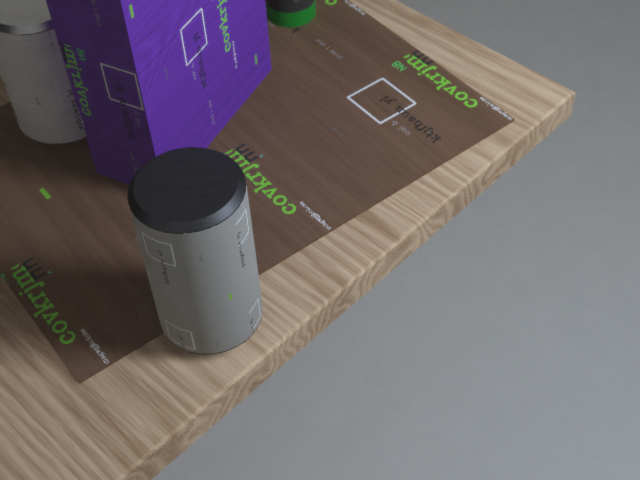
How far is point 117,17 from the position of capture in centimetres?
58.3

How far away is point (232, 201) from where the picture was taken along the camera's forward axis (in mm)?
526

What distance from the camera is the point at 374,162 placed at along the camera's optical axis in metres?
0.715

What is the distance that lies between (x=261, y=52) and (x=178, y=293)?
0.273m

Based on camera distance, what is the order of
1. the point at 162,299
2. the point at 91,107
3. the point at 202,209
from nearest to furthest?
the point at 202,209
the point at 162,299
the point at 91,107

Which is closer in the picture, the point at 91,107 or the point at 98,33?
the point at 98,33

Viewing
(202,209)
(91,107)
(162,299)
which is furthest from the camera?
(91,107)

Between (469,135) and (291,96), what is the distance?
14.4 centimetres

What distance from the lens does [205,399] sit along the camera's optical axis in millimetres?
588

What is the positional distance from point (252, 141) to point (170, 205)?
0.219 meters

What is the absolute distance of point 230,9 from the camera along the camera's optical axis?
2.279ft

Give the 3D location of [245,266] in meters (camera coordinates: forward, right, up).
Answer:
(0.564, -0.043, -0.015)

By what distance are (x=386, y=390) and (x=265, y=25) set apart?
2.380 feet

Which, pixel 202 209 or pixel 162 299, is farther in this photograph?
pixel 162 299

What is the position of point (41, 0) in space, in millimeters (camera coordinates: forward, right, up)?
(676, -194, 167)

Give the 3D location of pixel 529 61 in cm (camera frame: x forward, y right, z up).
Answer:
(182.1, 39.3, 33.5)

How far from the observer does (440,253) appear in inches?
59.82

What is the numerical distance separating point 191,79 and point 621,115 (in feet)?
3.984

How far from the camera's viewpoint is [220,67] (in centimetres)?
70.9

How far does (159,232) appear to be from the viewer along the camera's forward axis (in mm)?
520

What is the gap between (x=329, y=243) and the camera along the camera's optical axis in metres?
0.667

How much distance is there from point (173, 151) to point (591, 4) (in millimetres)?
1570

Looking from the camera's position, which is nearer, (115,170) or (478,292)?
(115,170)
